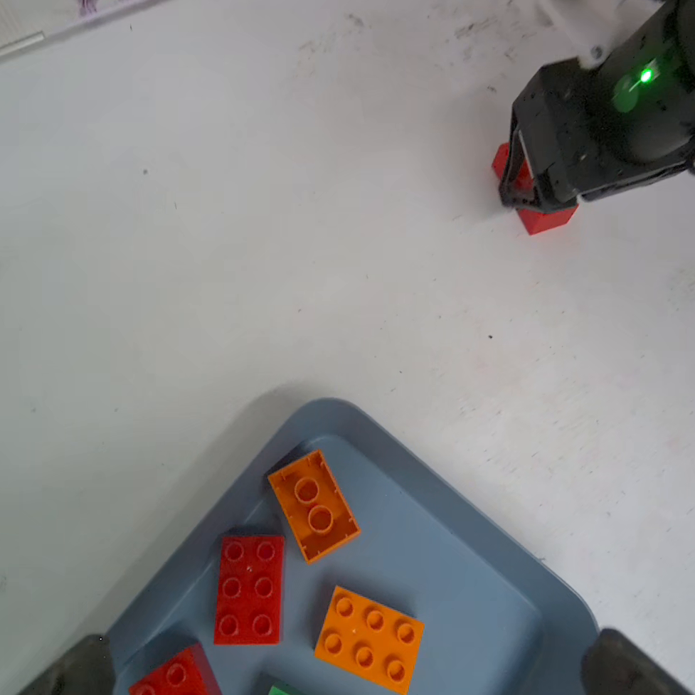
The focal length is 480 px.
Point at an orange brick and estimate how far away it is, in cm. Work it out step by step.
Pixel: (372, 637)
Opposite edges: (325, 620), (415, 660)
Apparent size = sqrt((415 - 325)^2 + (660 - 620)^2) = 98 px
Real size ≈ 4.8 cm
Depth = focal length * real size / apparent size = 480 * 4.8 / 98 = 23.5 cm
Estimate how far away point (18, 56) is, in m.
0.383
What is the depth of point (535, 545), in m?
0.276
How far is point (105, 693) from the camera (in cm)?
9.3
